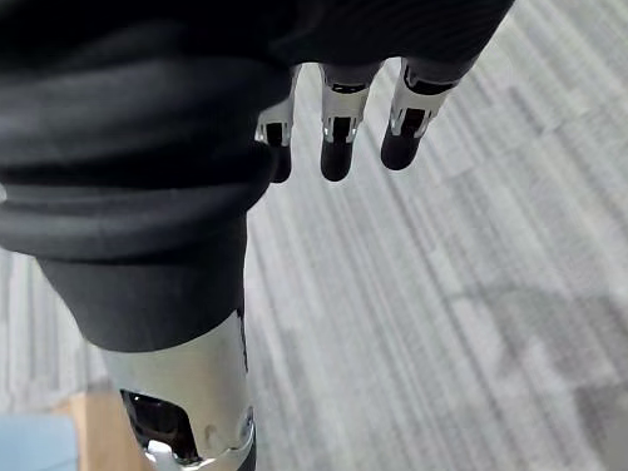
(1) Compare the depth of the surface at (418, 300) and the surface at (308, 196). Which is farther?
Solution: The surface at (308, 196)
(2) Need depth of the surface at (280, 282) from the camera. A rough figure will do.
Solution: 71 cm
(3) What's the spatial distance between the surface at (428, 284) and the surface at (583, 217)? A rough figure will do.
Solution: 21 cm
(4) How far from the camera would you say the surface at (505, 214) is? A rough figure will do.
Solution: 58 cm
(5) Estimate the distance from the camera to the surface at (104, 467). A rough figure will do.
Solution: 57 cm
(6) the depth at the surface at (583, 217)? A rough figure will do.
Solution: 53 cm
